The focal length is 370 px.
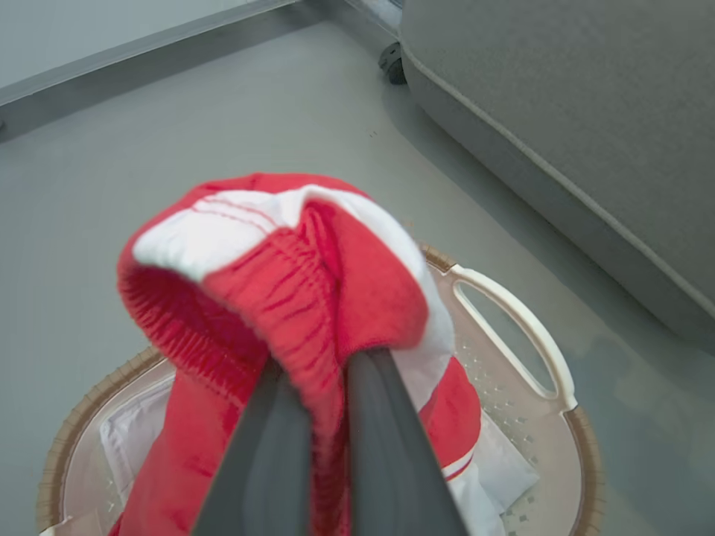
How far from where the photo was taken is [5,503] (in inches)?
10.85

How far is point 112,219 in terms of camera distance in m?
0.402

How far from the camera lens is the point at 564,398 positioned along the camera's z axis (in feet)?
0.792

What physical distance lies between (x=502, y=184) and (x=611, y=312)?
0.674ft

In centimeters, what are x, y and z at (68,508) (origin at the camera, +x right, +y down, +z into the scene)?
(-15.4, 13.0, 17.7)

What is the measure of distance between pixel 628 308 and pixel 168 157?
1.991 ft

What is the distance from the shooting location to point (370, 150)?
0.512 meters

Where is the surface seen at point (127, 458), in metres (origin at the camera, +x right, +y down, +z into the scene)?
(-0.144, 0.120, 0.215)

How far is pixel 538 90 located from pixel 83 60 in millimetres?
519

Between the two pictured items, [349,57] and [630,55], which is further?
[349,57]

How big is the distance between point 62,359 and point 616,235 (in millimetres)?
557

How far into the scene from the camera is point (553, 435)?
0.253 m

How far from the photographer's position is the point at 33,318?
13.42 inches

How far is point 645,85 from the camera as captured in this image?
282mm

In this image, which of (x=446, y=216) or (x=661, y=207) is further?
(x=446, y=216)

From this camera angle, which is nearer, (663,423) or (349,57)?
(663,423)

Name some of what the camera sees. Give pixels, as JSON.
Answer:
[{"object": "clothing", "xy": [289, 254]}]

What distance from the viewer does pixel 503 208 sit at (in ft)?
1.653
